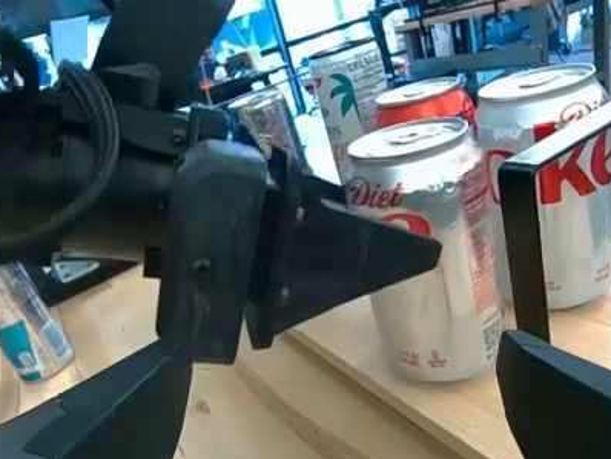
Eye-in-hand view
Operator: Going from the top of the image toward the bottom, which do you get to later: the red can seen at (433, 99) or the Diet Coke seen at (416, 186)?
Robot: the Diet Coke
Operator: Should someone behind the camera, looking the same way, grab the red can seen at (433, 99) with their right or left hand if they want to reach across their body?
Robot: left
